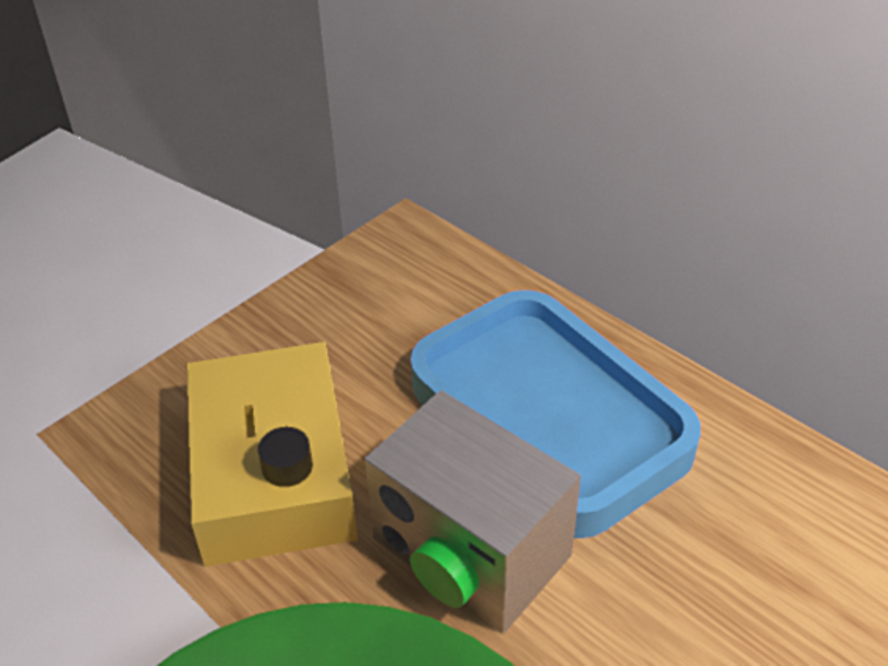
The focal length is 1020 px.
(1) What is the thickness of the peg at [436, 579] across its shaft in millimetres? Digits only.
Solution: 34
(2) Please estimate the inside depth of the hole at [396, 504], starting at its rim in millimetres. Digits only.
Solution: 8
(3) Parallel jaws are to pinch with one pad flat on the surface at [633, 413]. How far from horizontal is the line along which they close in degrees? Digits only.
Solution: 90
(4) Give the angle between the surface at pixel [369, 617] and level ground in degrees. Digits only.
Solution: 25
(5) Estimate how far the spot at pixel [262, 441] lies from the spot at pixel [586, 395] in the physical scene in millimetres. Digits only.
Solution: 195
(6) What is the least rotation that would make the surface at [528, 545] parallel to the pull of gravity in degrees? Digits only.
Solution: 1
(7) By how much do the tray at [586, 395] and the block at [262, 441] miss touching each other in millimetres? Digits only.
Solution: 49
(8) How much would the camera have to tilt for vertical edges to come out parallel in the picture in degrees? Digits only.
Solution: 44
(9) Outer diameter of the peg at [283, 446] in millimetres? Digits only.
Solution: 27
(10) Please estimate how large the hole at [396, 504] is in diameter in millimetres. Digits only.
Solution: 23
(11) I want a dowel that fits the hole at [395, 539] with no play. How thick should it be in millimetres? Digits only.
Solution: 18
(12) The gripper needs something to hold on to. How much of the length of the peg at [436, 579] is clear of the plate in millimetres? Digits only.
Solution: 12
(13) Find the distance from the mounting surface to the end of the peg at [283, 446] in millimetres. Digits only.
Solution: 16
